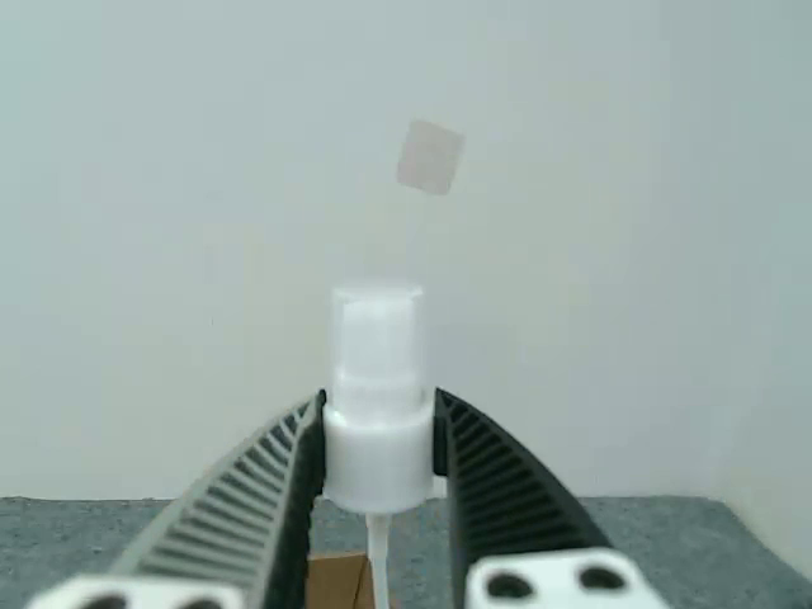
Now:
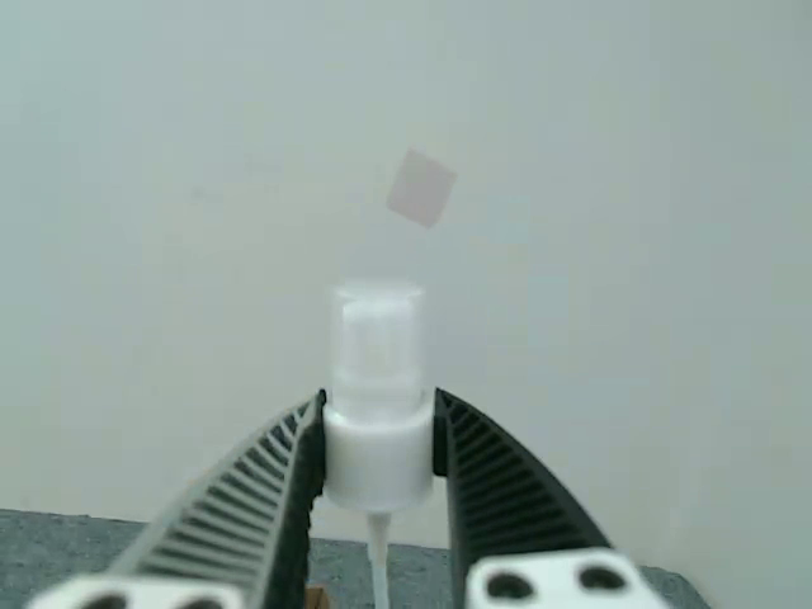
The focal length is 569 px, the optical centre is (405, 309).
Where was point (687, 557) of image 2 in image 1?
[728, 485]
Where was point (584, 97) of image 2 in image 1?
[592, 39]
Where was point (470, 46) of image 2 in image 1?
[464, 3]
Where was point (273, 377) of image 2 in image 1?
[307, 354]
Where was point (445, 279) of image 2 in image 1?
[463, 245]
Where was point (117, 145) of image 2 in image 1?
[129, 154]
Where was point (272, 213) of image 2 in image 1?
[285, 201]
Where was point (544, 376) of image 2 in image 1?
[572, 327]
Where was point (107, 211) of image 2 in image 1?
[130, 218]
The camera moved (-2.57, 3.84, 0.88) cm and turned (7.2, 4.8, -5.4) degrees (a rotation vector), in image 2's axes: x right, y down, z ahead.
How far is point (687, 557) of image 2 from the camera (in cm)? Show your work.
In image 1: (728, 485)
Lens distortion: small
Corrected for the turn = (728, 485) rotated by (-7.2, -4.8, 5.4) degrees = (661, 586)
Disparity in y = 586 − 557 = 29 px
Pixels from centre = 586 − 309 = 277 px
Depth = (focal length × move down − pixels from centre × move ahead) / disparity = (569 × 3.84 − 277 × 0.88) / 29 = (2184.96 − 243.76) / 29 = 1941.2 / 29 = 66.9 cm
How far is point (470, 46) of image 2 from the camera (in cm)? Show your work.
In image 1: (464, 3)
Lens distortion: small
Corrected for the turn = (464, 3) rotated by (-7.2, -4.8, 5.4) degrees = (438, 96)
Disparity in y = 96 − 46 = 50 px
Pixels from centre = 96 − 309 = -213 px
Depth = (focal length × move down − pixels from centre × move ahead) / disparity = (569 × 3.84 − (-213) × 0.88) / 50 = (2184.96 − (-187.44)) / 50 = 2372.4 / 50 = 47.4 cm
